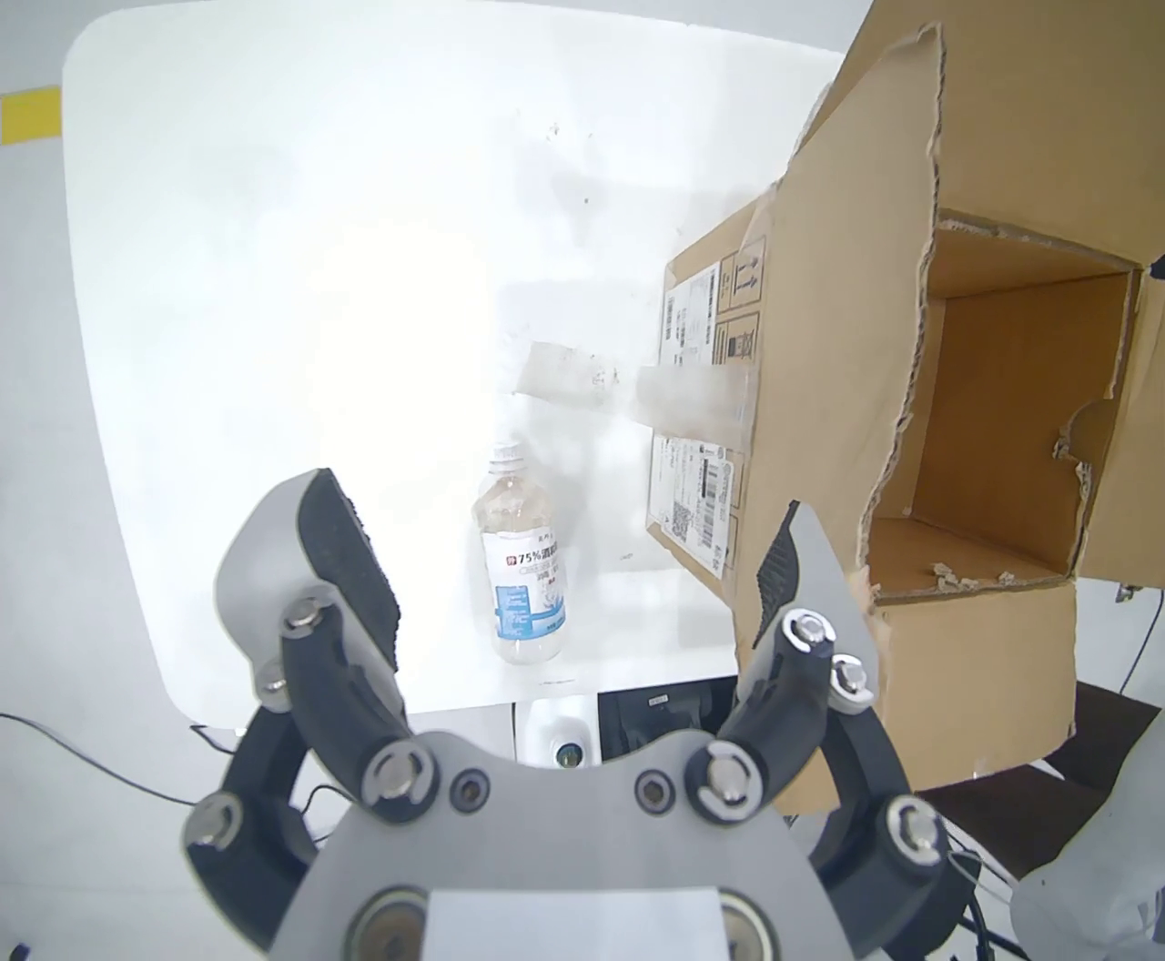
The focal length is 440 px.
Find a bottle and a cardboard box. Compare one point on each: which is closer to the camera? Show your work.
Bottle: at (515, 521), depth ≈ 33.4 cm
Cardboard box: at (960, 345), depth ≈ 39.9 cm
Depths: 33.4 < 39.9
Answer: bottle
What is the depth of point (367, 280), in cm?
32.9
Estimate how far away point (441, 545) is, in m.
0.386
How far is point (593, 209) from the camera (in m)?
0.344
